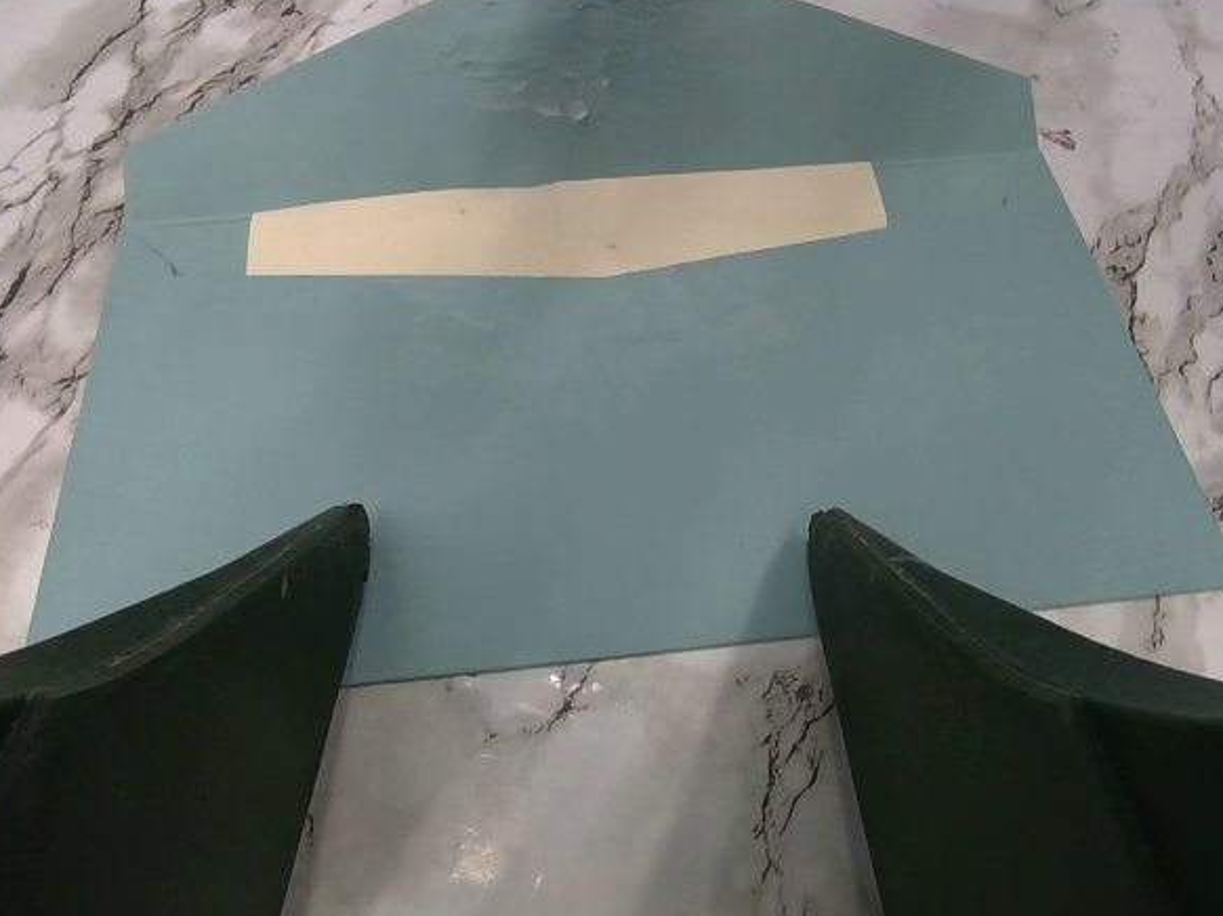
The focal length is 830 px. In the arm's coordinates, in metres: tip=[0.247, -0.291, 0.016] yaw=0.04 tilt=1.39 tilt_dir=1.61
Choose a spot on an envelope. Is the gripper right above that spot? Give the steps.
Envelope: pixel (589, 444)
Where the gripper would land: (587, 538)
Error right in the picture ≈ 0.000 m
Error up in the picture ≈ 0.020 m
Picture right, in the arm's axes = (cos(yaw), sin(yaw)) = (cos(0.04), sin(0.04)) = (0.999, 0.040)
Picture up, in the arm's axes = (-sin(yaw), cos(yaw)) = (-0.040, 0.999)
Move = error right × picture right + error up × picture up = 0.000 × (0.999, 0.040) + 0.020 × (-0.040, 0.999) = (-0.001, 0.020) m
New position = tip + move = (0.247, -0.291) + (-0.001, 0.020) = (0.246, -0.271) m
Distance to move = √((-0.001)² + 0.020²) = 0.02002 m
Lined up (within 0.02 m)? 0.02002 ≥ 0.02, so no
